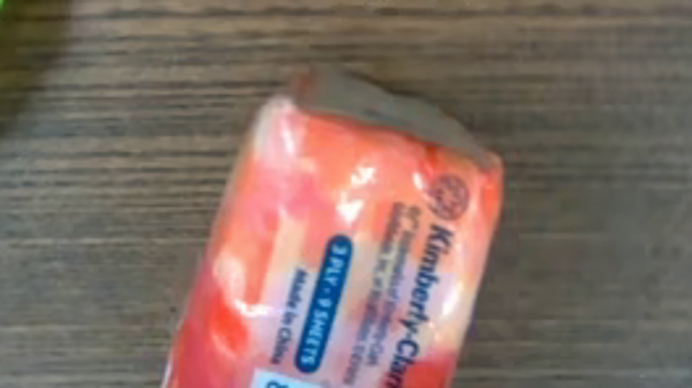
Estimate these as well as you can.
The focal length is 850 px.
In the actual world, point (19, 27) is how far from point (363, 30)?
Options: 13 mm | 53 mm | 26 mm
53 mm
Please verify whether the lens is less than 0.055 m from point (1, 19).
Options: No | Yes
No
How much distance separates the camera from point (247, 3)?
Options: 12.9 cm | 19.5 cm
12.9 cm
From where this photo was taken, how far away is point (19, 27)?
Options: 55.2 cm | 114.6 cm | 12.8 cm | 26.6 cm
12.8 cm
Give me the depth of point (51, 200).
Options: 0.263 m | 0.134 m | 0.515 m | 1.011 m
0.134 m
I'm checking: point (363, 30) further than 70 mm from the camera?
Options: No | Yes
Yes
